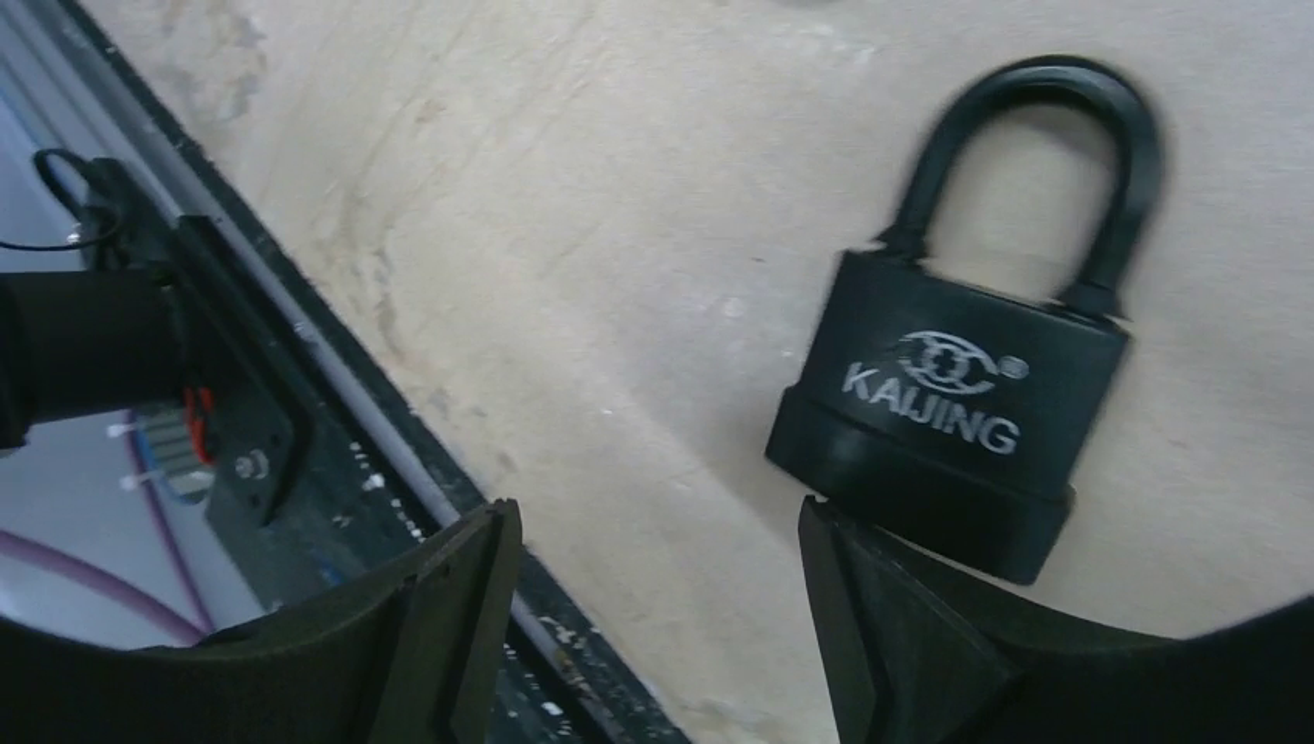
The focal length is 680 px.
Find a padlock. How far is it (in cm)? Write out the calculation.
Pixel: (942, 402)
Endpoints: (870, 246), (1123, 352)
Apparent size = √((1123 - 870)² + (352 - 246)²) = 274 px
True size ≈ 5.0 cm
Distance = focal length × true size / apparent size = 680 × 5.0 / 274 = 12.4 cm
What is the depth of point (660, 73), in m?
0.168
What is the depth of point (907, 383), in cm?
12.3
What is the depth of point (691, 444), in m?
0.182
